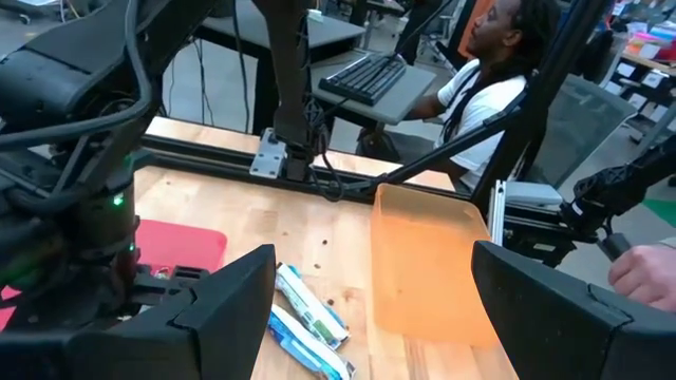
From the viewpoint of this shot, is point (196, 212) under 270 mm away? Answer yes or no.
No.
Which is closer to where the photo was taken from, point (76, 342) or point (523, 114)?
Point (76, 342).
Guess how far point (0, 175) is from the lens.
192 mm.
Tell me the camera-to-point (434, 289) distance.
516 mm.
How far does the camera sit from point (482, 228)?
584 mm.
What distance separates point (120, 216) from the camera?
249 mm.
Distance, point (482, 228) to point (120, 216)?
526 mm.
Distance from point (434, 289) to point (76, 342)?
525 mm.
